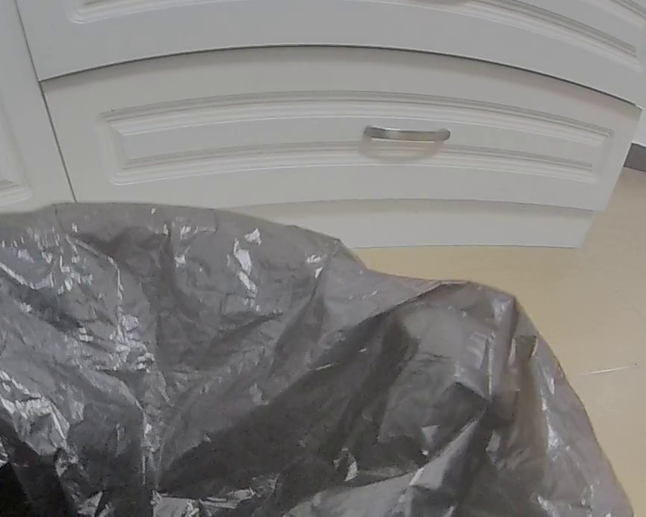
1. The spot at pixel (22, 117) from the spot at pixel (42, 104), distance? (in inches) Format: JSON
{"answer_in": 1.1}
2. Please compute the straight-line distance between the spot at pixel (424, 150) and the spot at pixel (99, 134). (in inches) Format: JSON
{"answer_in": 15.0}
3. The spot at pixel (424, 150) and the spot at pixel (227, 123): which is further from the camera? Format: JSON
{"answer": "spot at pixel (424, 150)"}
4. Q: distance between the spot at pixel (540, 183) and the spot at pixel (227, 123)? (in inches) Format: JSON
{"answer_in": 17.5}
5. Which is farther away in this picture, the spot at pixel (540, 183) or the spot at pixel (99, 134)? Format: JSON
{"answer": "spot at pixel (540, 183)"}
